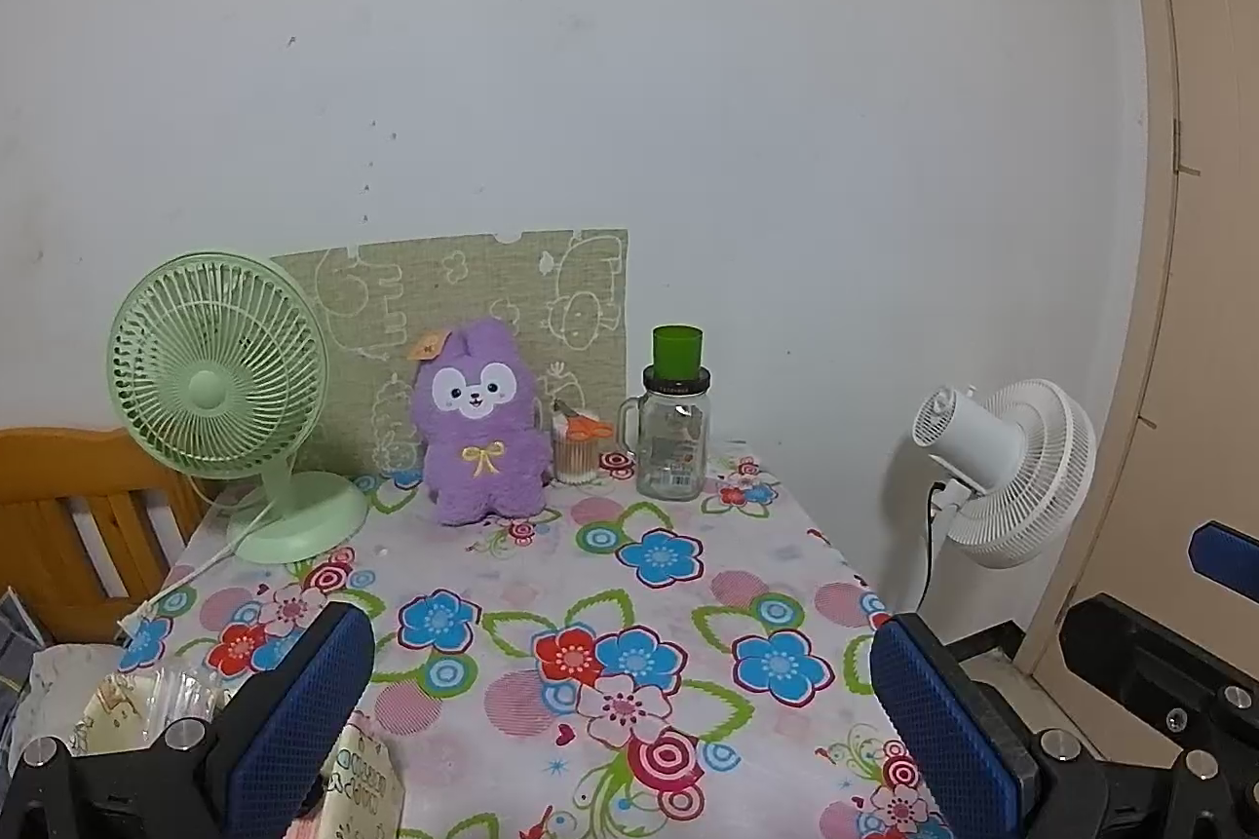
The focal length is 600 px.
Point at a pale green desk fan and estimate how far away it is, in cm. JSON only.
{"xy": [223, 390], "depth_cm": 42.4}
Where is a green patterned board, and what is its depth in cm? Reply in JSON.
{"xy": [457, 302], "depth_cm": 67.3}
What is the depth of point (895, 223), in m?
0.744
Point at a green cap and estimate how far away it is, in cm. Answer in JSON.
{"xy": [677, 354], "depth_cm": 61.3}
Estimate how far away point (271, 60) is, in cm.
49.3
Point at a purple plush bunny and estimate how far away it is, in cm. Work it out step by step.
Position in the image: (478, 424)
Opposite edges: (420, 434), (535, 412)
Size in the image = √((535 - 420)² + (434 - 412)²) = 117 px
True size ≈ 12.8 cm
Depth = focal length × true size / size in the image = 600 × 12.8 / 117 = 65.6 cm
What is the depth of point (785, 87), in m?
0.636
